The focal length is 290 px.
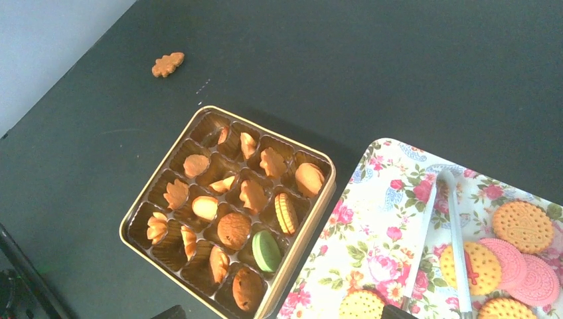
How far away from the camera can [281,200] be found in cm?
29.2

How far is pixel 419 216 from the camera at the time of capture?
302 mm

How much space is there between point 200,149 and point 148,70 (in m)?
0.22

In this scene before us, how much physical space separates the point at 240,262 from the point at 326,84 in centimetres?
25.2

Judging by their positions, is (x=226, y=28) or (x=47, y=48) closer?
(x=226, y=28)

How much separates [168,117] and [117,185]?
118 mm

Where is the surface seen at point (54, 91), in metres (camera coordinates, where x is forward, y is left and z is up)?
(0.502, 0.394, 0.122)

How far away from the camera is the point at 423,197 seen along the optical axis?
1.014 feet

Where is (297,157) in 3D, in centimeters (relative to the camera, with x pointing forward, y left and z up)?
(31.2, -2.1, 0.3)

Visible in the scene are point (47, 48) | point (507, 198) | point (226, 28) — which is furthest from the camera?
point (47, 48)

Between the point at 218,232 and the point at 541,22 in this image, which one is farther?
the point at 541,22

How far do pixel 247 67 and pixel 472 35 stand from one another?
1.002 feet

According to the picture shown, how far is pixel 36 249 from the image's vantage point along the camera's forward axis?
15.27 inches

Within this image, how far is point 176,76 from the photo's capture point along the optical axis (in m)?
0.45

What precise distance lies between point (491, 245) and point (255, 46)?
0.39 m

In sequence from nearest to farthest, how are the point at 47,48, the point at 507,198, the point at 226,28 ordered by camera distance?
the point at 507,198 → the point at 226,28 → the point at 47,48

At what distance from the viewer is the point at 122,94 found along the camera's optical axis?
0.46 m

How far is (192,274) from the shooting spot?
291mm

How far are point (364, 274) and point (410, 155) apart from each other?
0.14 metres

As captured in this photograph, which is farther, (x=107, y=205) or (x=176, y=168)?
(x=107, y=205)

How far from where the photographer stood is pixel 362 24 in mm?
415

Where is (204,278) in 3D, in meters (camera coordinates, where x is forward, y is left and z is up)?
(0.296, 0.077, -0.122)

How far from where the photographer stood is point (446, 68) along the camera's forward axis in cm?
36.2
